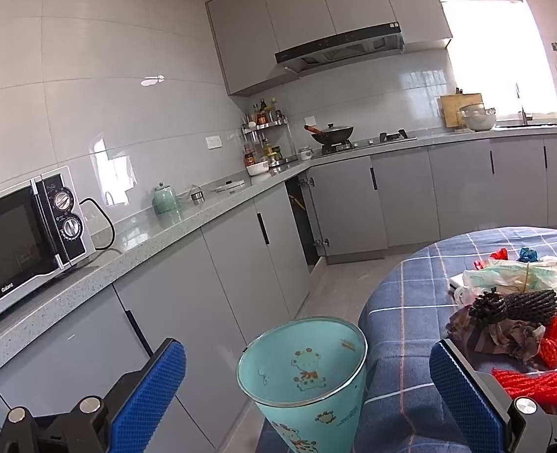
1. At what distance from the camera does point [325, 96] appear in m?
2.396
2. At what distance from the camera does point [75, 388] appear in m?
0.478
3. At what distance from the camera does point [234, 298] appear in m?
1.103
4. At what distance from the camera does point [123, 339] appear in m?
0.641
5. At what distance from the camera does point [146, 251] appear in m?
0.742
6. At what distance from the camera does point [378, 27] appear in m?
1.661
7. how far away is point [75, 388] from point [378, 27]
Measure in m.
2.338
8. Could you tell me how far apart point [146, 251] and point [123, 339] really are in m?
0.232
